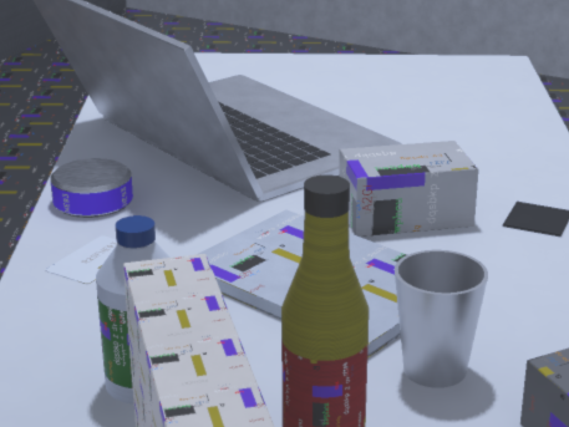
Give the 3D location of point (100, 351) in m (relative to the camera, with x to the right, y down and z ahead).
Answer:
(-0.157, 0.118, 1.000)

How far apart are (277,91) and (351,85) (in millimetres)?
119

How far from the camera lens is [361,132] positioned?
1418mm

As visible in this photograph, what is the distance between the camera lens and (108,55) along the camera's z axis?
1.310 m

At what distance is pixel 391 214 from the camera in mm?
1186

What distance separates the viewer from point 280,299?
3.440 feet

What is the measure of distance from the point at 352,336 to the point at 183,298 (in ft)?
0.380

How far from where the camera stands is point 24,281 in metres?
1.112

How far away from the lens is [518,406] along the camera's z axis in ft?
3.019

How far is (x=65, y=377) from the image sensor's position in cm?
96.5

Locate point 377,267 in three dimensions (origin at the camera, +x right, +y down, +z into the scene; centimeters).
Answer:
(8.9, 5.1, 110.2)

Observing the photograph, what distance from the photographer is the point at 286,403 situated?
31.87 inches

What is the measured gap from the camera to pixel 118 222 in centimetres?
89.9

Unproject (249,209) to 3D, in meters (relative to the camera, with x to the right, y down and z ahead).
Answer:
(-0.037, -0.004, 1.251)
